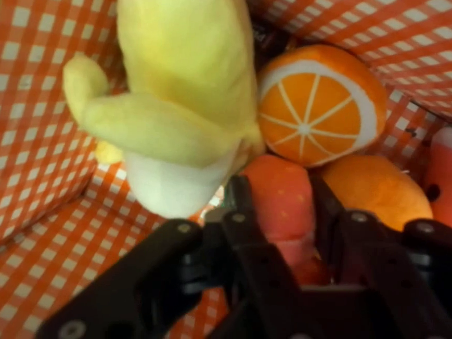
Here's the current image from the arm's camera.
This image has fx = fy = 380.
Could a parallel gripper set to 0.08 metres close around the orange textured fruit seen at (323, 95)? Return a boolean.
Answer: True
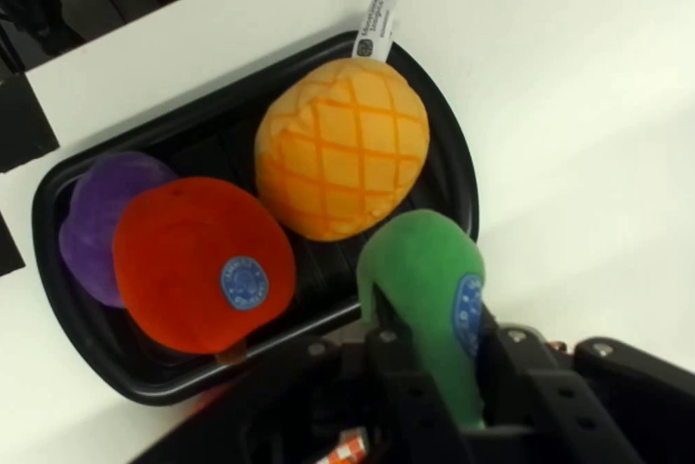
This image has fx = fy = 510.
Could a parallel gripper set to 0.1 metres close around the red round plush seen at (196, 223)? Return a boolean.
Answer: True
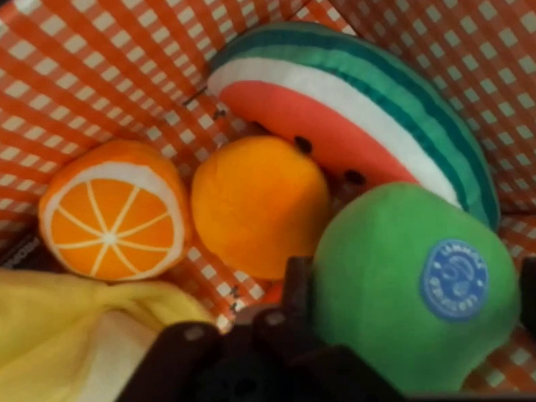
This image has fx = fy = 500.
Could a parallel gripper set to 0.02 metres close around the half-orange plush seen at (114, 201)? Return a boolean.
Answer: False
